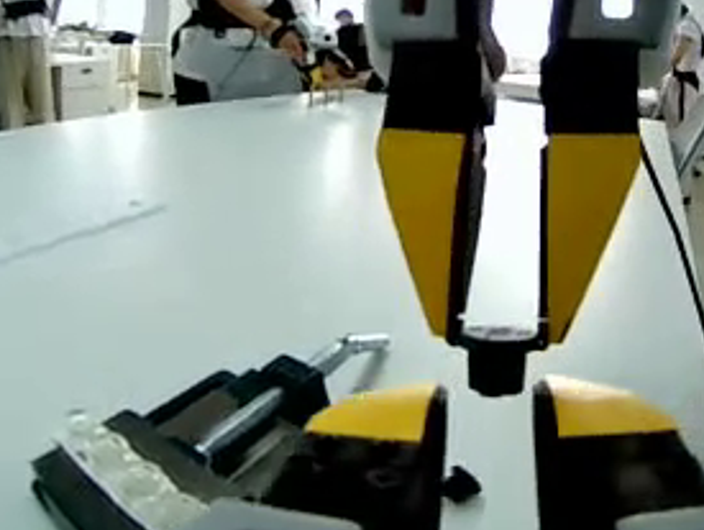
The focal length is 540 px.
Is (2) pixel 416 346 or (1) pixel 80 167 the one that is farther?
(1) pixel 80 167

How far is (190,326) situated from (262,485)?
0.624ft

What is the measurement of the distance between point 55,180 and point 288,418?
0.597 meters

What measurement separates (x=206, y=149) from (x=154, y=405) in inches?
27.11

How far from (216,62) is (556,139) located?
158.3 cm

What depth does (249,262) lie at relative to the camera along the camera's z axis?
0.499 metres

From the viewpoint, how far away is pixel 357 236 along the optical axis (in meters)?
0.575

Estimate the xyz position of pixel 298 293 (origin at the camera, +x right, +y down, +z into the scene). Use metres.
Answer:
(-0.045, 0.024, 0.450)

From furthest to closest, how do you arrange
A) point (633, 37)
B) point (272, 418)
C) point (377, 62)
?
point (272, 418) > point (377, 62) > point (633, 37)

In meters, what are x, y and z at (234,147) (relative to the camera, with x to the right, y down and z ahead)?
(-0.217, -0.199, 0.942)

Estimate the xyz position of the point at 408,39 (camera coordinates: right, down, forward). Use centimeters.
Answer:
(1.2, -5.2, 11.8)

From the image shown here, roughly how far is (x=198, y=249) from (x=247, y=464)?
0.321m

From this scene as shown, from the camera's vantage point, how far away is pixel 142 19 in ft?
18.477

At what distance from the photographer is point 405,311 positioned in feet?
1.394

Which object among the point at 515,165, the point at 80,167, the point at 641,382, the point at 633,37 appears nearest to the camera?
the point at 633,37

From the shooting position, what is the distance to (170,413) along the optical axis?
0.283 m

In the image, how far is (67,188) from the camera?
2.154 ft

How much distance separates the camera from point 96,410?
11.47 inches

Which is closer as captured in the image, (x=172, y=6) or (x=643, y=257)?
(x=643, y=257)

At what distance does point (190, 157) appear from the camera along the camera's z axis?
0.860 m

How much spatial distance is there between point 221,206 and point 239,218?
0.047 meters

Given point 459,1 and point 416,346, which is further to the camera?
point 416,346

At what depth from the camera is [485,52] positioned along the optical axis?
0.390 feet
